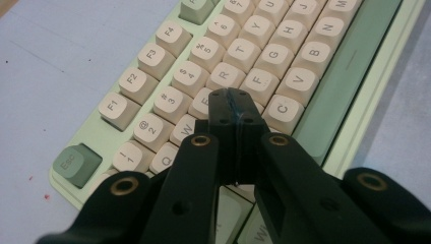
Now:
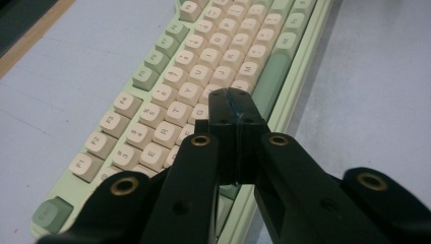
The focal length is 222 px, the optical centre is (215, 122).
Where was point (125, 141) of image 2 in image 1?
[169, 84]
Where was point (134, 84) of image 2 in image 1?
[181, 15]
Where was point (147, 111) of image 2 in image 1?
[202, 47]
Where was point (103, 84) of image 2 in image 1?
[133, 21]
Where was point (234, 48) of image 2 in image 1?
out of view
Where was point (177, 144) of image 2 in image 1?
hidden
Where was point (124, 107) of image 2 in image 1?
[170, 40]
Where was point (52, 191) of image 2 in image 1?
[76, 136]
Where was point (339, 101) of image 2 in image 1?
out of view
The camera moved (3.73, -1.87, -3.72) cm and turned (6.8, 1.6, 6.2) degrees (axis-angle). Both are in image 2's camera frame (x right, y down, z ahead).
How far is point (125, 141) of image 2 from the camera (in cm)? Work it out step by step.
Same point in image 1: (169, 84)
Lens distortion: small
Corrected for the turn = (169, 84) rotated by (-6.8, -1.6, -6.2) degrees = (161, 116)
Parallax in x = 161 - 125 = 36 px
Pixels from centre = 161 - 215 = -54 px
Depth = (focal length × move right - pixels from centre × move ahead) / parallax = (222 × 3.73 - (-54) × (-3.72)) / 36 = (828.06 - 200.88) / 36 = 627.18 / 36 = 17.4 cm
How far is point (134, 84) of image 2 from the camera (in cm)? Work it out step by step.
Same point in image 1: (181, 15)
Lens distortion: small
Corrected for the turn = (181, 15) rotated by (-6.8, -1.6, -6.2) degrees = (167, 50)
Parallax in y = 50 - 84 = -34 px
Pixels from centre = 50 - 122 = -72 px
Depth = (focal length × move down - pixels from centre × move ahead) / parallax = (222 × (-1.87) - (-72) × (-3.72)) / (-34) = (-415.14 - 267.84) / (-34) = -682.98 / (-34) = 20.1 cm
